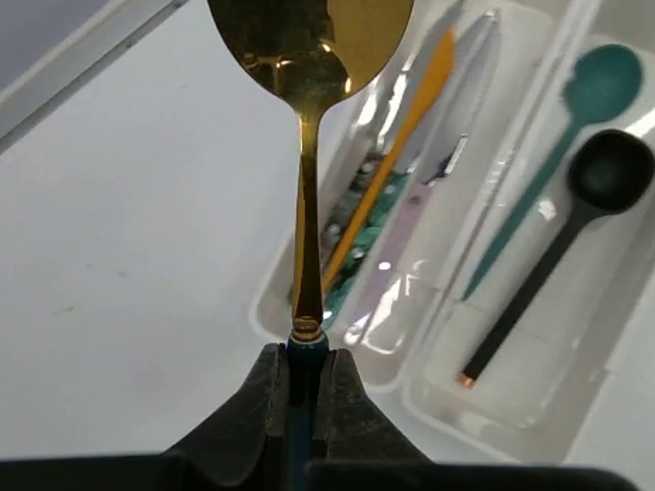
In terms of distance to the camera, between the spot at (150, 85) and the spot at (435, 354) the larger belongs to the spot at (150, 85).
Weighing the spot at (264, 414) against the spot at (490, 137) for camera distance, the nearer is the spot at (264, 414).
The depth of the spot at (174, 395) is 0.39 m.
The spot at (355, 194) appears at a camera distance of 0.37 m.
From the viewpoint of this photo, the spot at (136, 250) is 0.40 m away.
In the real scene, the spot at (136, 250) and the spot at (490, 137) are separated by 0.26 m, point to point.
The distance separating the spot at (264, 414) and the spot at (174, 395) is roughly 0.32 m.
